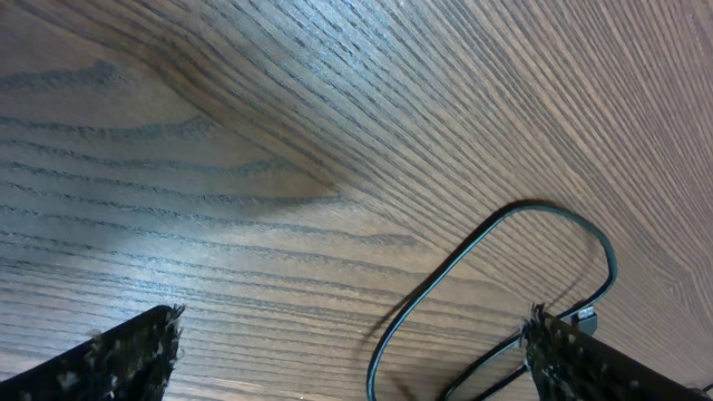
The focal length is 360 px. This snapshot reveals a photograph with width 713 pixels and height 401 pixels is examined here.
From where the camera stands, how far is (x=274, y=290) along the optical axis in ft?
0.570

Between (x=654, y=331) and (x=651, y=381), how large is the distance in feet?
1.396

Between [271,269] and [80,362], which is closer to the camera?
[80,362]

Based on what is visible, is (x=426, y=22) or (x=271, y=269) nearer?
(x=426, y=22)

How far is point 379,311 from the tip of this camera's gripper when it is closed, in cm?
11.8

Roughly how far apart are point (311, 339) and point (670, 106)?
0.251 metres

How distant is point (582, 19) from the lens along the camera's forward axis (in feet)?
0.536

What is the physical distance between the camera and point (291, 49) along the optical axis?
0.127 meters

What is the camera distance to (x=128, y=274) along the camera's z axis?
0.473 feet

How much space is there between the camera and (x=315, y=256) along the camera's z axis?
0.567 feet

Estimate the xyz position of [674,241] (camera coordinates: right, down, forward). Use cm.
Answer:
(26.4, 3.3, 29.8)

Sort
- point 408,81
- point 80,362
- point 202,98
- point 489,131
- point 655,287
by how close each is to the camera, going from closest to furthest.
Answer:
point 80,362, point 202,98, point 408,81, point 489,131, point 655,287

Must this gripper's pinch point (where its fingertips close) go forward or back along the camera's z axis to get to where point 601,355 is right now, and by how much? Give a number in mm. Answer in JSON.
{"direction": "back", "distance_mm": 26}

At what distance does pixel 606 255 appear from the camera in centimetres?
27.0

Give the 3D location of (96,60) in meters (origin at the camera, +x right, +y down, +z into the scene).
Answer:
(-0.079, -0.043, 0.109)

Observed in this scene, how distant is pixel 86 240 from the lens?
0.434ft

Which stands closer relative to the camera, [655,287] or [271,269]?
[271,269]

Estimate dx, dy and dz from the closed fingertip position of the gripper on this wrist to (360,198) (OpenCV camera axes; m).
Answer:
(0.002, -0.035, 0.071)

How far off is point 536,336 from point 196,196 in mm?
123

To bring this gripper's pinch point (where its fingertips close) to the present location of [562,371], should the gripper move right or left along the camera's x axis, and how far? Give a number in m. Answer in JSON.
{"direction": "right", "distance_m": 0.047}

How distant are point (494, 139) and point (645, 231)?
0.614ft

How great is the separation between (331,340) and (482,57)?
16.4 centimetres

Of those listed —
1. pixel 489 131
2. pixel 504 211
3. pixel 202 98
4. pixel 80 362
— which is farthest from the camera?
pixel 504 211

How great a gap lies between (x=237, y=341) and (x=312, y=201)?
8.5 centimetres

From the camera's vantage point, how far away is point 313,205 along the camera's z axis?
160 millimetres

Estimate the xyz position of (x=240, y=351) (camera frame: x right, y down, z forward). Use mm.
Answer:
(-60, 77, 185)

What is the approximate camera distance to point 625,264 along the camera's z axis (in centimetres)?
28.7
